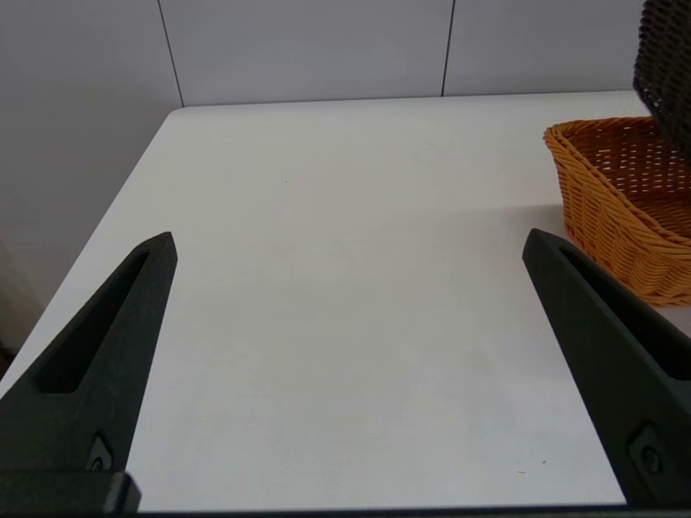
Of the surface at 528,174 and the surface at 65,427, the more distant from the viewpoint is the surface at 528,174.
Of the surface at 331,67 and the surface at 290,365, the more distant from the viewpoint is the surface at 331,67.
Of the surface at 330,188 and the surface at 281,318, the more distant from the viewpoint is the surface at 330,188.
From the lens, the surface at 595,469 is about 28.4cm away.
Measured point to point, the surface at 595,469 and the surface at 65,427 are 30.8cm apart.
The segment joining the surface at 281,318 and the surface at 528,174 has a length of 35.1cm.
